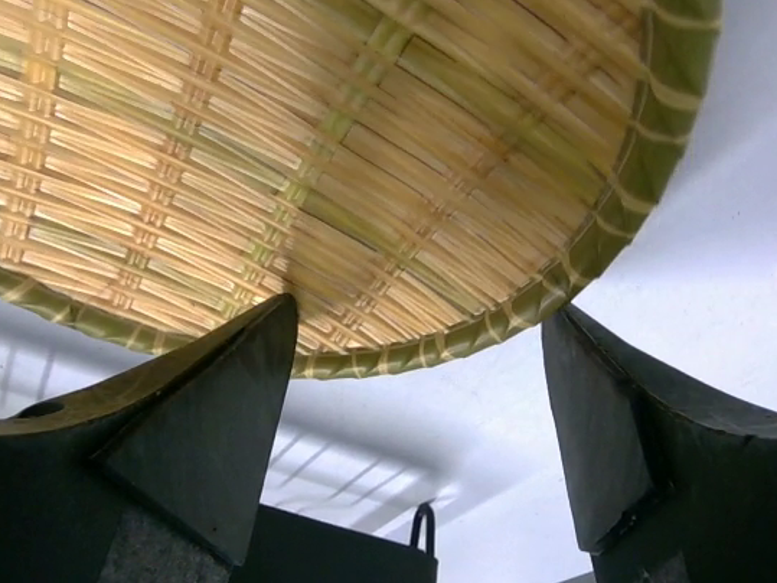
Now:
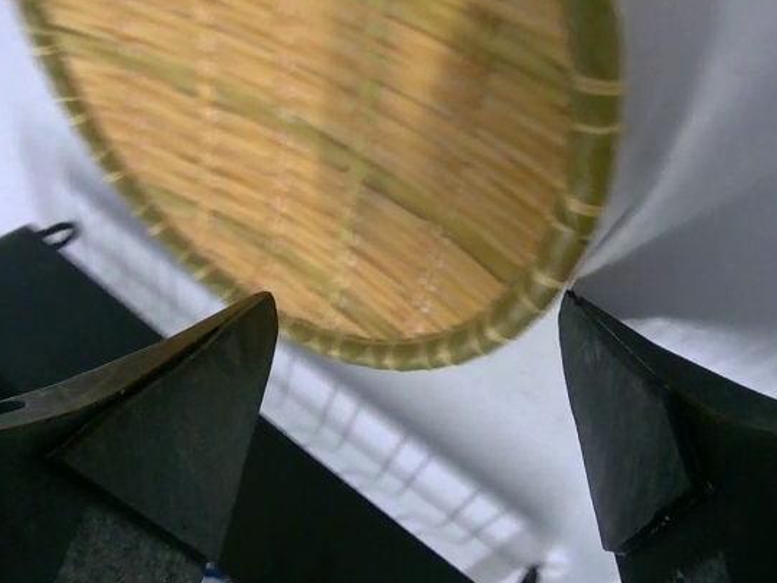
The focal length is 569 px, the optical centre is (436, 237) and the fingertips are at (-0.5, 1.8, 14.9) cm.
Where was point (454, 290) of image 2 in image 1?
[400, 313]
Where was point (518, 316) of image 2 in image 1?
[480, 342]
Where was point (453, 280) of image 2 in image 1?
[400, 306]
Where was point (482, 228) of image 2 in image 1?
[451, 268]
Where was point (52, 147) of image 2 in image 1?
out of view
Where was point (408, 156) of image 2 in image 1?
[374, 195]
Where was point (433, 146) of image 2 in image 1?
[411, 193]
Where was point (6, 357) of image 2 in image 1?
out of view
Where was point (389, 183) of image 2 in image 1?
[338, 214]
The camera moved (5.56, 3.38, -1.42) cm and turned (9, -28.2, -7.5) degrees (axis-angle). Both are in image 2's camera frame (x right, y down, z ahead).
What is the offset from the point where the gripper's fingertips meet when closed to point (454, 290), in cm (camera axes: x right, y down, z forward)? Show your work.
Same point in image 1: (400, 313)
Lens distortion: small
With the camera's turn undone = (400, 313) rotated by (-9, 28.2, 7.5) degrees = (682, 434)
Disparity in x = 682 - 454 = 228 px
Pixels from centre = 682 - 436 = 246 px
Depth = (focal length * move right - pixels from centre * move ahead) / disparity = (569 * 5.56 - 246 * (-1.42)) / 228 = (3163.64 - (-349.32)) / 228 = 3512.96 / 228 = 15.4 cm
Right of the camera = (x - centre x) * depth / focal length = (454 - 436) * 15.4 / 569 = 0.5 cm
Down from the camera = (y - centre y) * depth / focal length = (290 - 237) * 15.4 / 569 = 1.4 cm
From the fingertips = (right, down, depth) - fingertips = (0.5, 1.4, 15.4) - (-0.5, 1.8, 14.9) = (1.0, -0.4, 0.5) cm
Between the fingers? maybe
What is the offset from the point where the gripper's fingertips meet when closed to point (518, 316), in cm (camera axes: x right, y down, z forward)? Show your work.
Same point in image 1: (480, 342)
Lens distortion: small
With the camera's turn undone = (480, 342) rotated by (-9, 28.2, 7.5) degrees = (785, 496)
Disparity in x = 785 - 518 = 267 px
Pixels from centre = 785 - 436 = 349 px
Depth = (focal length * move right - pixels from centre * move ahead) / disparity = (569 * 5.56 - 349 * (-1.42)) / 267 = (3163.64 - (-495.58)) / 267 = 3659.22 / 267 = 13.7 cm
Right of the camera = (x - centre x) * depth / focal length = (518 - 436) * 13.7 / 569 = 2.0 cm
Down from the camera = (y - centre y) * depth / focal length = (316 - 237) * 13.7 / 569 = 1.9 cm
From the fingertips = (right, down, depth) - fingertips = (2.0, 1.9, 13.7) - (-0.5, 1.8, 14.9) = (2.5, 0.1, -1.2) cm
Between the fingers? maybe
